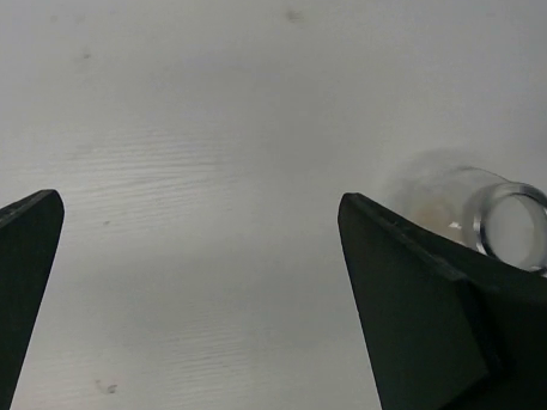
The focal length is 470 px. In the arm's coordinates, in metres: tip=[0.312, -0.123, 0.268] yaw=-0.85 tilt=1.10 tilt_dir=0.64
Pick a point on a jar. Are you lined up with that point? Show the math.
Jar: at (510, 225)
Where the gripper would land if lowered straight down: (168, 230)
Offset right in the picture ~ 0.225 m
Offset up in the picture ~ 0.000 m
Picture right, in the arm's axes = (cos(yaw), sin(yaw)) = (cos(-0.85), sin(-0.85)) = (0.660, -0.751)
Picture up, in the arm's axes = (-sin(yaw), cos(yaw)) = (0.751, 0.660)
Move = offset right * picture right + offset up * picture up = 0.225 * (0.660, -0.751) + 0.000 * (0.751, 0.660) = (0.149, -0.169) m
Goal = tip + move = (0.312, -0.123) + (0.149, -0.169) = (0.461, -0.292) m
Distance to move = sqrt(0.149**2 + (-0.169)**2) = 0.225 m
Lined up (within 0.02 m)? 0.225 >= 0.02, so no
